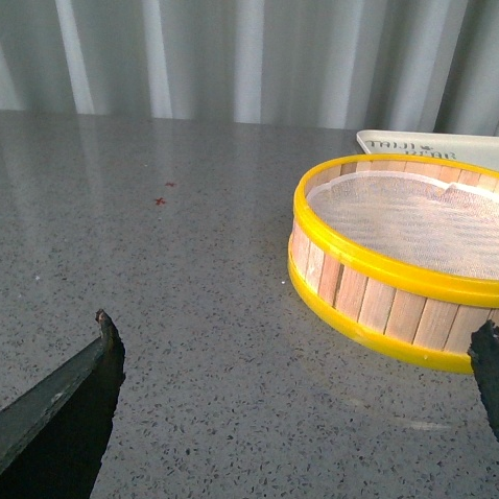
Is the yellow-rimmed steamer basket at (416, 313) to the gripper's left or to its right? Right.
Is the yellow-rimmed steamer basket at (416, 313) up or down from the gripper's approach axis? Down.
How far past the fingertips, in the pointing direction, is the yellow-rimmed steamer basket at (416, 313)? 11.7 centimetres.
